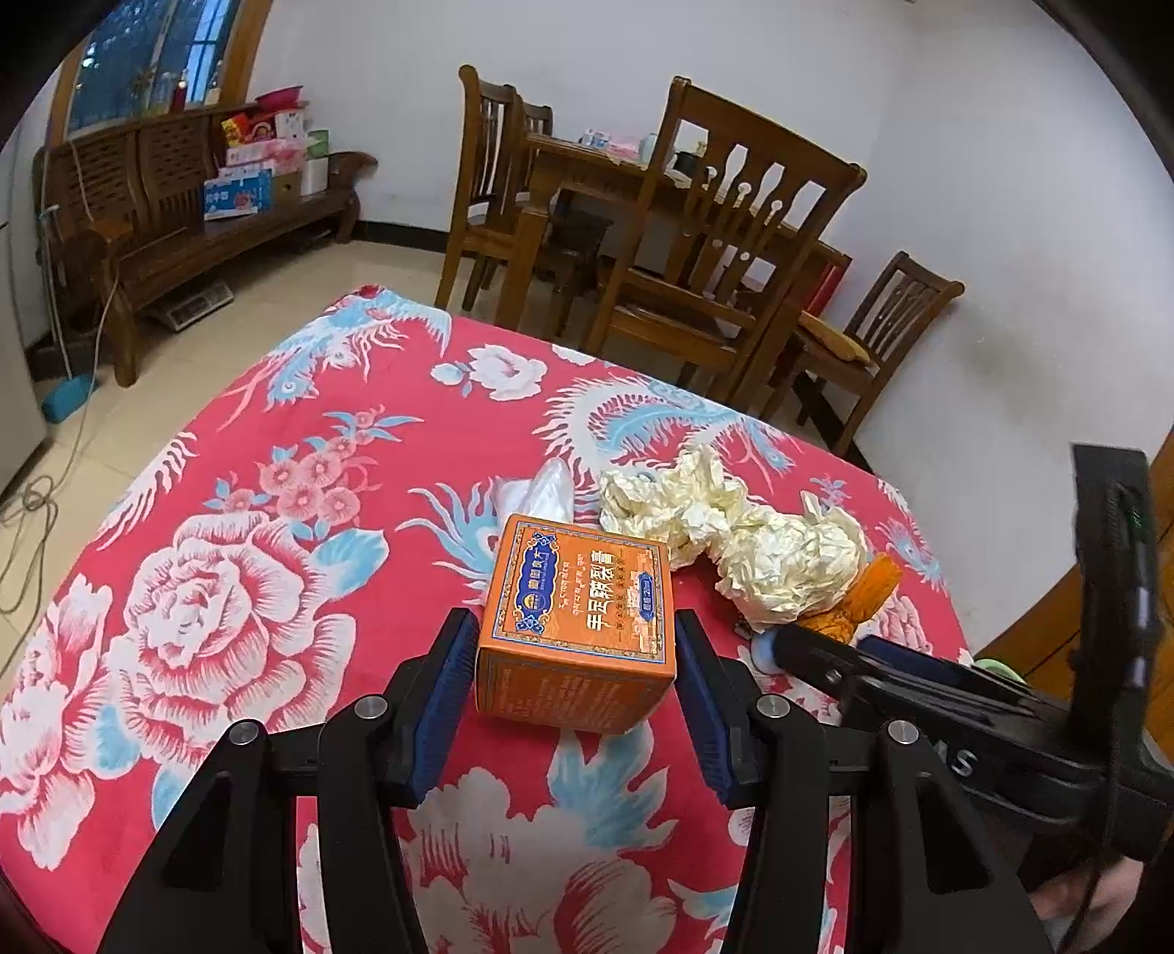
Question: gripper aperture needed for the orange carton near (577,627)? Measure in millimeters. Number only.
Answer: 46

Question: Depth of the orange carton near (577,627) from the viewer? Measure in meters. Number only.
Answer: 0.104

